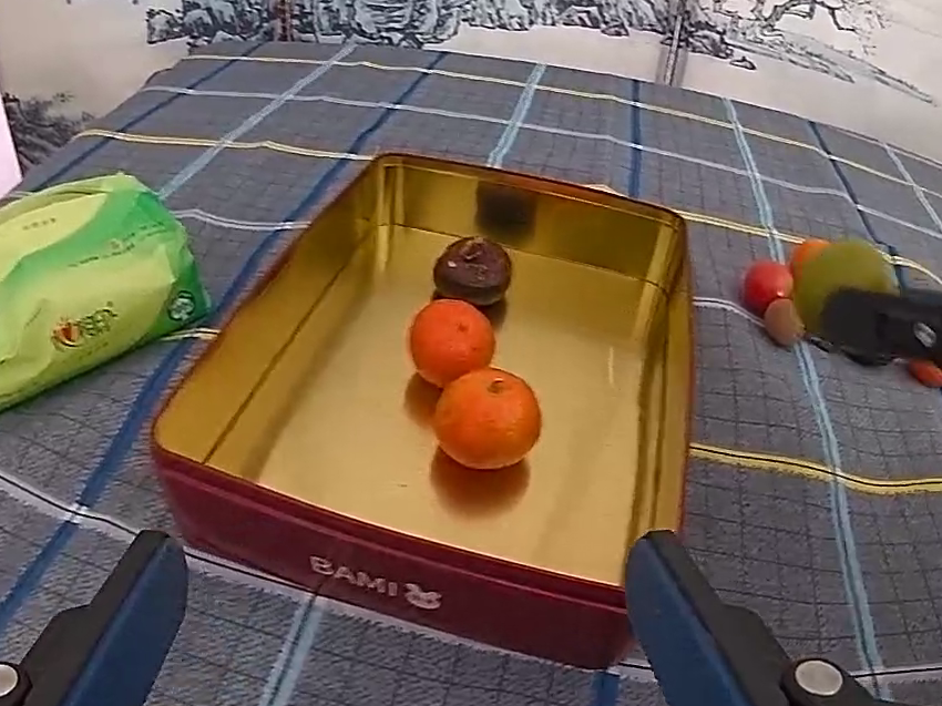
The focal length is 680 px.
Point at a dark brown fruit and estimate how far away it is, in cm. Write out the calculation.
Location: (470, 268)
Opposite edges: (438, 258), (509, 281)
Apparent span = sqrt((509 - 438)^2 + (281 - 258)^2) = 75 px
Actual span ≈ 3.8 cm
Depth = focal length * actual span / apparent span = 680 * 3.8 / 75 = 34.5 cm
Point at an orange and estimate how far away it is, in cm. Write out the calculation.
Location: (489, 412)
Opposite edges: (437, 436), (538, 403)
Apparent span = sqrt((538 - 437)^2 + (436 - 403)^2) = 106 px
Actual span ≈ 4.1 cm
Depth = focal length * actual span / apparent span = 680 * 4.1 / 106 = 26.3 cm
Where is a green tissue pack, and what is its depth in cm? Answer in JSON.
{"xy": [77, 273], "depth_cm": 28.3}
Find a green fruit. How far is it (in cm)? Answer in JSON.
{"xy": [846, 263], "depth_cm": 18.6}
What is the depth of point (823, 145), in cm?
58.8
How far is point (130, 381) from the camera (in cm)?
29.7
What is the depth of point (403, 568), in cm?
19.9
